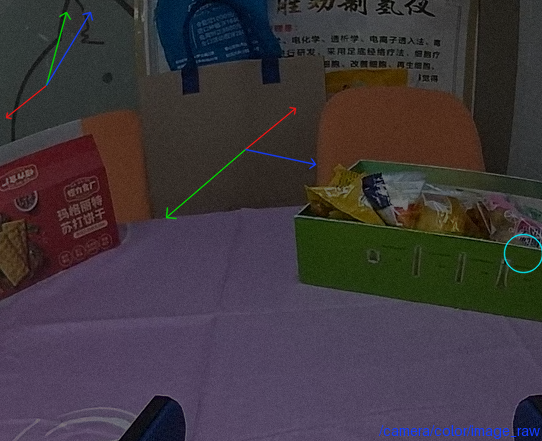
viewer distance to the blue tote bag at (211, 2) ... 0.87 meters.
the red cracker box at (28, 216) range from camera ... 0.43 meters.
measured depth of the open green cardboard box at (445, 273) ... 0.30 meters.
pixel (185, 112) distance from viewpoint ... 0.87 meters.
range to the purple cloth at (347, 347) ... 0.28 meters.
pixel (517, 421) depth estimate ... 0.09 meters.
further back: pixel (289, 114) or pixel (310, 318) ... Pixel (289, 114).
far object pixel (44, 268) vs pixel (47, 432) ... Pixel (44, 268).
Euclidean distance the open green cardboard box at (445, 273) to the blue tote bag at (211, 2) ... 0.87 meters.
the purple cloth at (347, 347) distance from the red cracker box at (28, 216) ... 0.40 meters.
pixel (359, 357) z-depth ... 0.27 meters.
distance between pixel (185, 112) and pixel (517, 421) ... 0.88 meters.
